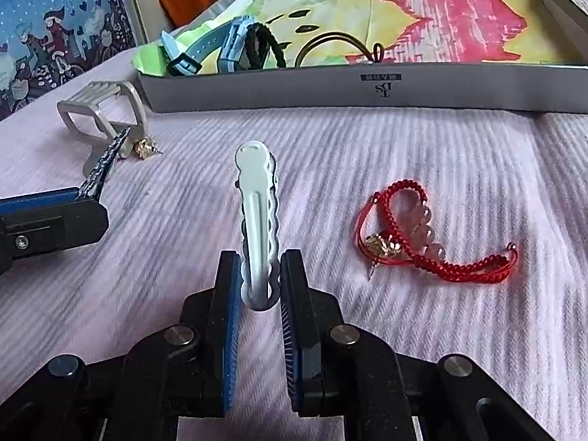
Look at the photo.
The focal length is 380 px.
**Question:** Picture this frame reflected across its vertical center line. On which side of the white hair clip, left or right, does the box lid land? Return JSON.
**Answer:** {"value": "left"}

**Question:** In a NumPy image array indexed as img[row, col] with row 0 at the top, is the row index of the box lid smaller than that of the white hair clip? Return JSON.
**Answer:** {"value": "yes"}

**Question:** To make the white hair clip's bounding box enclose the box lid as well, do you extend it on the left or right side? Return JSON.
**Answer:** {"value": "right"}

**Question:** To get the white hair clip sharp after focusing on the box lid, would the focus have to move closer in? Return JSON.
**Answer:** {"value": "yes"}

